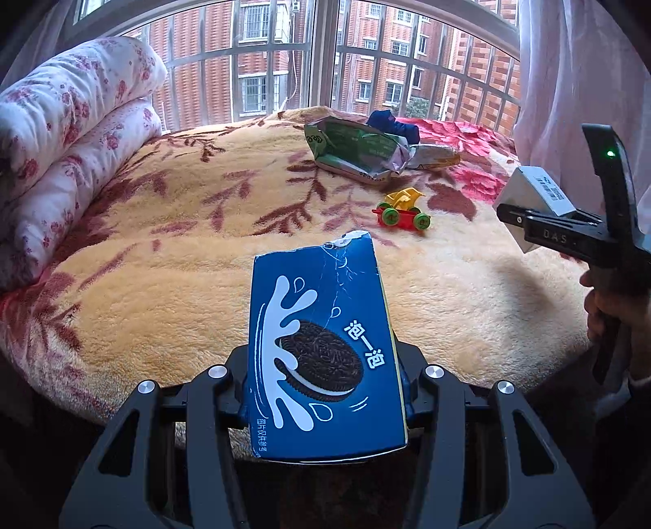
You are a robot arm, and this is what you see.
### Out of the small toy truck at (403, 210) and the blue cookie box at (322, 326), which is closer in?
the blue cookie box

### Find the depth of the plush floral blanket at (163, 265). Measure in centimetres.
18.4 centimeters

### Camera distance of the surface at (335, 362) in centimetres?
7.4 centimeters

